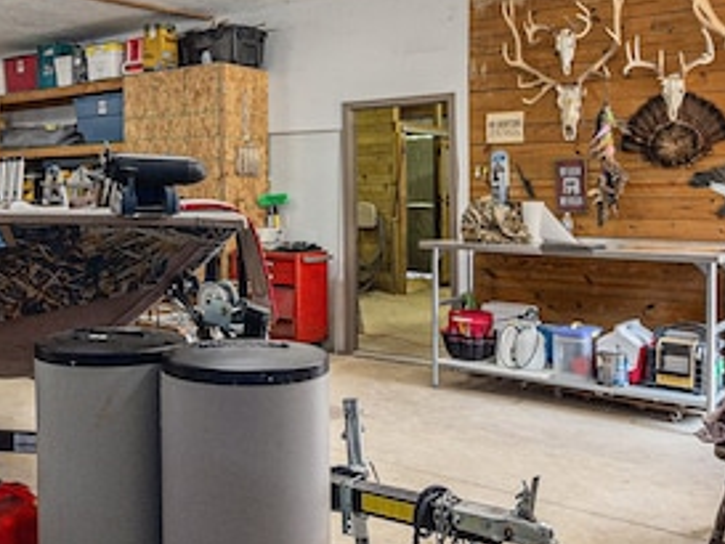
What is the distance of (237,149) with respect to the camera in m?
6.73

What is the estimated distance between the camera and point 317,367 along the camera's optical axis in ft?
6.66

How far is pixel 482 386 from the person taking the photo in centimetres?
575

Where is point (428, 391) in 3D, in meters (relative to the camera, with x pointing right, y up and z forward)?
(0.41, -0.79, 5.59)

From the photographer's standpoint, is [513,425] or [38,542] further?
[513,425]

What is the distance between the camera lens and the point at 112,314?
2.92 meters

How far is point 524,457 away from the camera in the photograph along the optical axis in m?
4.29

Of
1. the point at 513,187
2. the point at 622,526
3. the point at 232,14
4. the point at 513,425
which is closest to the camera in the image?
the point at 622,526

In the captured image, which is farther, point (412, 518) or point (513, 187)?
point (513, 187)

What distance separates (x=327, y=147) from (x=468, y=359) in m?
2.24

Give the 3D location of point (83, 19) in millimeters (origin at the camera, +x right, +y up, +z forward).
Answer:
(-2679, 2424, 7071)

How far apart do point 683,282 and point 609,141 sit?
1.02 m

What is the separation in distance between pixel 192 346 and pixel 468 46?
14.6 ft

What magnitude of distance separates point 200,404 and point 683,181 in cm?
433

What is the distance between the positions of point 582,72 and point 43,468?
4623 millimetres

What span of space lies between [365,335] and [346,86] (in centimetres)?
234

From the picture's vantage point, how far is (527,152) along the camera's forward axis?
233 inches

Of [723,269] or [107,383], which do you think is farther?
[723,269]

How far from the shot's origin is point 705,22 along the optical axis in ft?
16.8

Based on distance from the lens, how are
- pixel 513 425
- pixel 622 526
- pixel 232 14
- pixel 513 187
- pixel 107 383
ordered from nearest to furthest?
pixel 107 383 → pixel 622 526 → pixel 513 425 → pixel 513 187 → pixel 232 14

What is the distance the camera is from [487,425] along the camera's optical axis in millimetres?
4829

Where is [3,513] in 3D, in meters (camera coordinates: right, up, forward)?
(-1.21, -0.81, 2.58)

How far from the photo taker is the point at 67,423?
215 cm
